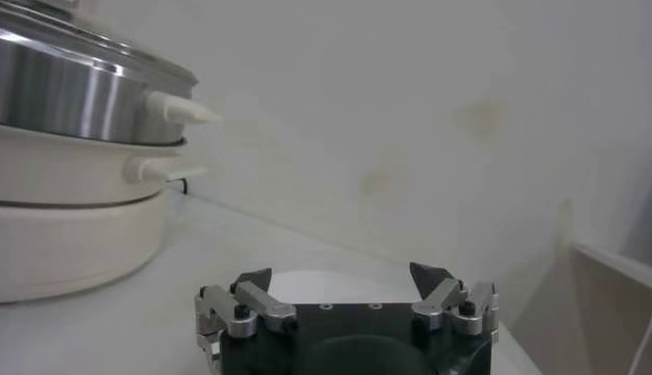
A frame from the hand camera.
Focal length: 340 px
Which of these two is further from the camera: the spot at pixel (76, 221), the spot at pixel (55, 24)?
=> spot at pixel (76, 221)
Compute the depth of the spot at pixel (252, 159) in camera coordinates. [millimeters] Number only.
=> 678
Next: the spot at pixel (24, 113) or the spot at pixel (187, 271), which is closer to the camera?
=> spot at pixel (24, 113)
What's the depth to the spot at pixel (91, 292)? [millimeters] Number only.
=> 326
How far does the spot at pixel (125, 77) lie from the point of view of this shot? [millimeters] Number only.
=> 279
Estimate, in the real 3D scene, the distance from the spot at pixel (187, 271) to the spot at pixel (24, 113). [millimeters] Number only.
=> 237
